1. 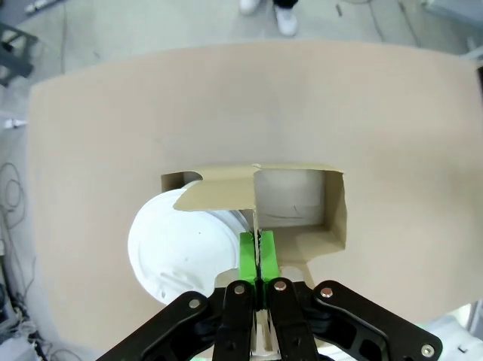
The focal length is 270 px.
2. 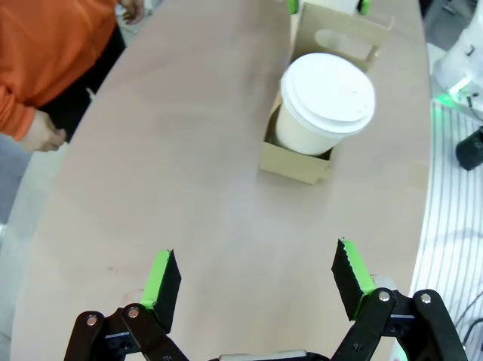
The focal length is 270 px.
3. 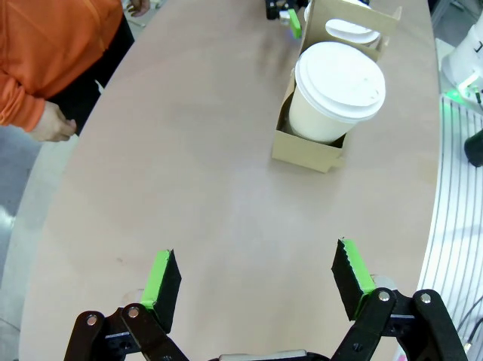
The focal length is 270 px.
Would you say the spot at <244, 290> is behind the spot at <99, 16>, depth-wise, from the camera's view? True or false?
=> False.
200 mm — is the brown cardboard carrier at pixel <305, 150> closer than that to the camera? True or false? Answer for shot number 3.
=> False.
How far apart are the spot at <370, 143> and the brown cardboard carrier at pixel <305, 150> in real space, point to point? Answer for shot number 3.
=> As the crow flies, the spot at <370, 143> to the brown cardboard carrier at pixel <305, 150> is 136 mm.
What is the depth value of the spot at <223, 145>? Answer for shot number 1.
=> In camera coordinates, the spot at <223, 145> has a depth of 463 mm.
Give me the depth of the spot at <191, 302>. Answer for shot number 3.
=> The distance from the camera to the spot at <191, 302> is 351 mm.
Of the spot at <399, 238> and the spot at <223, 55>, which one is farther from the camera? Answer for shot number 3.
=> Of the spot at <223, 55> and the spot at <399, 238>, the more distant from the viewpoint is the spot at <223, 55>.
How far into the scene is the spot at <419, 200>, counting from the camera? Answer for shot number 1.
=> The distance between the lens and the spot at <419, 200> is 456 mm.
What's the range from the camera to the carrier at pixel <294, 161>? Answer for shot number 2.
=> The distance between the lens and the carrier at pixel <294, 161> is 336 mm.
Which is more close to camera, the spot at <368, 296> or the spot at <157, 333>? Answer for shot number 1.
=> Of the two, the spot at <368, 296> and the spot at <157, 333>, the one nearest the camera is the spot at <157, 333>.
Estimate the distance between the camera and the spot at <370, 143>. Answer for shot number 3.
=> In camera coordinates, the spot at <370, 143> has a depth of 395 mm.
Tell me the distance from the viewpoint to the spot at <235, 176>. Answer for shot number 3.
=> The spot at <235, 176> has a depth from the camera of 394 mm.
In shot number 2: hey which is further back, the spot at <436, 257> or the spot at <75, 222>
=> Between the spot at <436, 257> and the spot at <75, 222>, the greater distance from the camera belongs to the spot at <436, 257>.
